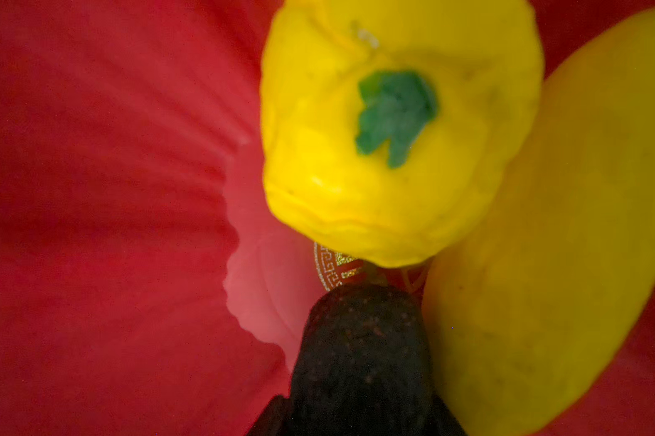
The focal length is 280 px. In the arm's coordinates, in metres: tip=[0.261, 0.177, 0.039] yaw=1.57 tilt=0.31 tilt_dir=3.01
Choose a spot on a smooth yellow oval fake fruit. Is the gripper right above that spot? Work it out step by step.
Smooth yellow oval fake fruit: at (536, 295)
Spot straight below the gripper: (358, 407)
Gap right in the picture: about 0.043 m
Gap up in the picture: about 0.043 m
Picture right, in the arm's axes = (cos(yaw), sin(yaw)) = (cos(1.57), sin(1.57)) = (0.001, 1.000)
Picture up, in the arm's axes = (-sin(yaw), cos(yaw)) = (-1.000, 0.001)
Move = gap right * picture right + gap up * picture up = 0.043 * (0.001, 1.000) + 0.043 * (-1.000, 0.001) = (-0.043, 0.043) m
New position = tip + move = (0.261, 0.177) + (-0.043, 0.043) = (0.218, 0.220) m
Length of the move = sqrt((-0.043)^2 + 0.043^2) = 0.061 m
Lined up (within 0.02 m)? 0.061 >= 0.02, so no
